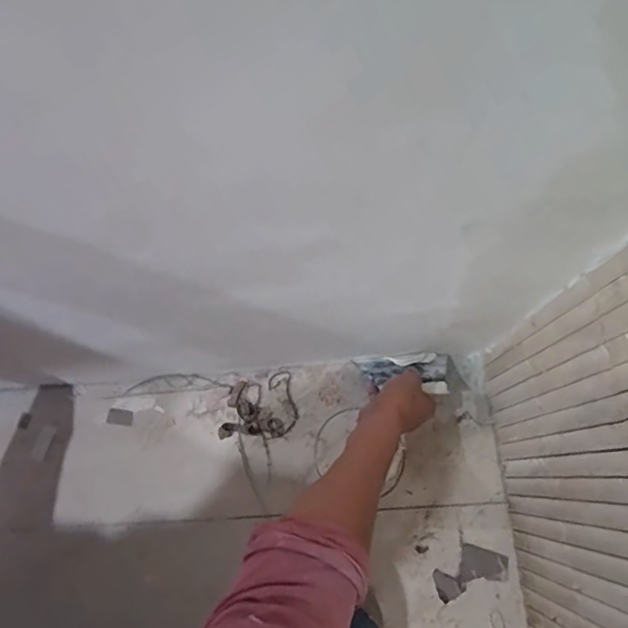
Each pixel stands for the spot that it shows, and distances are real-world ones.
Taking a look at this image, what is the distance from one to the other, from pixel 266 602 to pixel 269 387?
0.392 meters

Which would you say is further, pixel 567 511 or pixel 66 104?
pixel 567 511

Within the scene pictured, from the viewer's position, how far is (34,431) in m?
0.713

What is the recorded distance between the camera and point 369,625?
421 millimetres

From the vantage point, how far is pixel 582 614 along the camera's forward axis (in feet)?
1.603

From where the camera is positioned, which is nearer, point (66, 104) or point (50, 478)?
point (66, 104)

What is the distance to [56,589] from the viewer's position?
0.640 meters

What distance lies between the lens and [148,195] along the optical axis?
0.327 m

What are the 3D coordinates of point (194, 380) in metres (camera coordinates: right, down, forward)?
(-0.175, 0.098, 0.725)

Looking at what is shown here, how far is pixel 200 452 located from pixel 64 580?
232 mm

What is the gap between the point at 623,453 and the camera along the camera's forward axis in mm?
408

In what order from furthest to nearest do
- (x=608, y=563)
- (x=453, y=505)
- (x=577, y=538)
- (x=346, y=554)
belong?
(x=453, y=505)
(x=577, y=538)
(x=608, y=563)
(x=346, y=554)

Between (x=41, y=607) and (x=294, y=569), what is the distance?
462 mm

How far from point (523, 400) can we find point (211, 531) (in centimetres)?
43.6

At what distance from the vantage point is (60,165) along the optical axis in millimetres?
294

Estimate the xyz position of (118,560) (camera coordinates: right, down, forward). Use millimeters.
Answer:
(-258, 325, 650)

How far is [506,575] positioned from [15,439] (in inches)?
27.50

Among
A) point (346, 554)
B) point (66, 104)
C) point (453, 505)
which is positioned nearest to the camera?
point (66, 104)

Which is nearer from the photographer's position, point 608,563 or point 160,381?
point 608,563

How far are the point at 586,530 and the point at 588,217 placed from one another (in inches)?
12.11

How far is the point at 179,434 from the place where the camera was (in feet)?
2.320

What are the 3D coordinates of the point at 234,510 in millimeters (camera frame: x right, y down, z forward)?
(-107, 265, 666)

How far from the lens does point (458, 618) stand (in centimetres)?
61.8
